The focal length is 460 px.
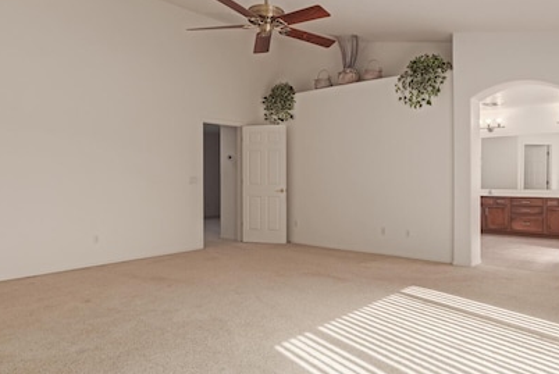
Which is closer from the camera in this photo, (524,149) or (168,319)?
(168,319)

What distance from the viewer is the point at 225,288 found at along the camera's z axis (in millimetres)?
4775

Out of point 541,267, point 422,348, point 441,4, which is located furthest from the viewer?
point 541,267

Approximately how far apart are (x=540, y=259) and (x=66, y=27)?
6983 mm

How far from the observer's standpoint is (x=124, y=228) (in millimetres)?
6392

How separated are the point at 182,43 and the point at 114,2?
1.13 metres

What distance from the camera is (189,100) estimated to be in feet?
23.5

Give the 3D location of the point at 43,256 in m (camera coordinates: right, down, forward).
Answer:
(-2.75, 0.81, 5.58)

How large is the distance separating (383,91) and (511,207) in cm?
419

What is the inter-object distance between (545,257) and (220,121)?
539 cm

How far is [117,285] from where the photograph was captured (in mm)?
4964

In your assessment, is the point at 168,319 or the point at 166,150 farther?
the point at 166,150

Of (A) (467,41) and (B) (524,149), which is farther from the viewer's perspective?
(B) (524,149)

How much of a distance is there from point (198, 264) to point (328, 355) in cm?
335

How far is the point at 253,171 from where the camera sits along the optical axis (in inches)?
314

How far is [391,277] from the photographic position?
17.1 feet

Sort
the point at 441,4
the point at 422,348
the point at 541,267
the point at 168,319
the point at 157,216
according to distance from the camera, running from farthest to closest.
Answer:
1. the point at 157,216
2. the point at 541,267
3. the point at 441,4
4. the point at 168,319
5. the point at 422,348

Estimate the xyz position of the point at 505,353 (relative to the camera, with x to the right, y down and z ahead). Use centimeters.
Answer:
(148, 109, 293)

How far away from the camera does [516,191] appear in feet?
29.6

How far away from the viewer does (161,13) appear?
22.1 feet

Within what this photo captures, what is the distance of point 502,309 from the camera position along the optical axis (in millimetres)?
3915

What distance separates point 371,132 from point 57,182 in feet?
14.1

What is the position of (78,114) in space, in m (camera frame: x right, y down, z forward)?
(-2.49, -0.90, 5.87)
